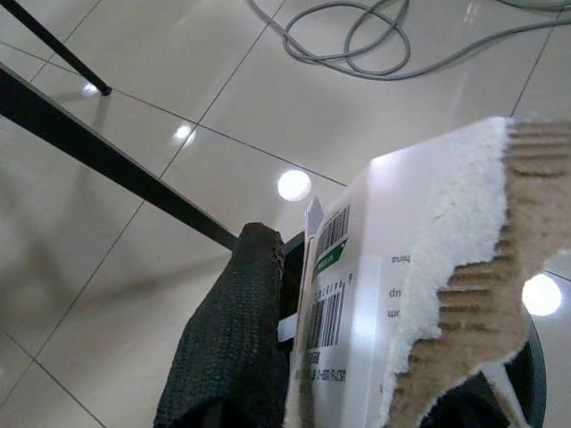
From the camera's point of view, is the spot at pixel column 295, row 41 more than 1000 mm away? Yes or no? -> No.
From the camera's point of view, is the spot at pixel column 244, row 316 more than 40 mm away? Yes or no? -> Yes.
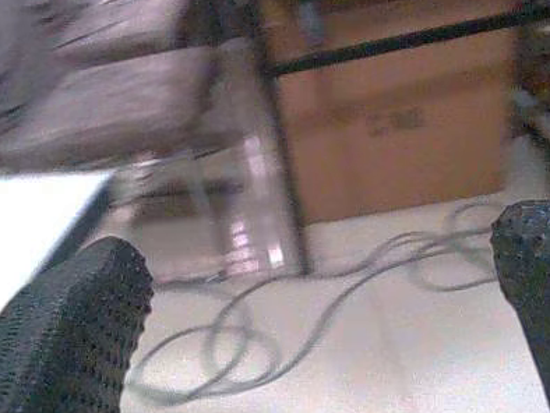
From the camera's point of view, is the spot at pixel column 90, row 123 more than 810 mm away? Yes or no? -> Yes.
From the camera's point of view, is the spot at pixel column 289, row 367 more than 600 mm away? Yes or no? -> Yes.
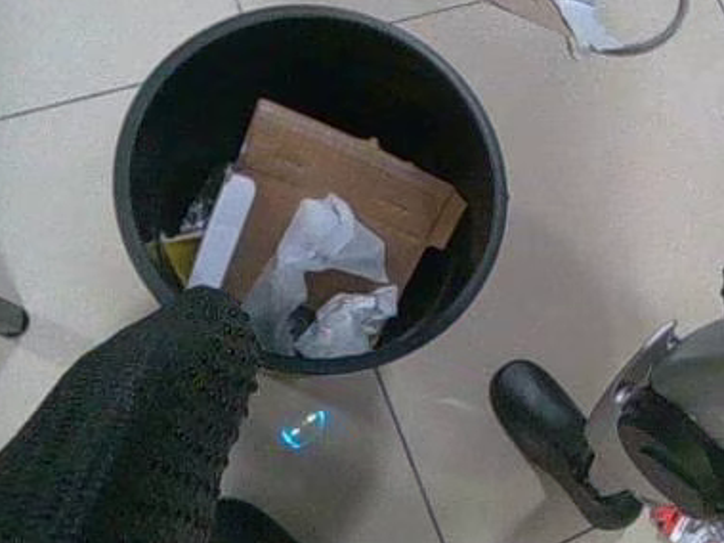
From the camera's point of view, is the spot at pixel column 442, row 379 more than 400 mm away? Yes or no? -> Yes.
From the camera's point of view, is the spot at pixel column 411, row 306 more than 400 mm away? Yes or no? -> Yes.
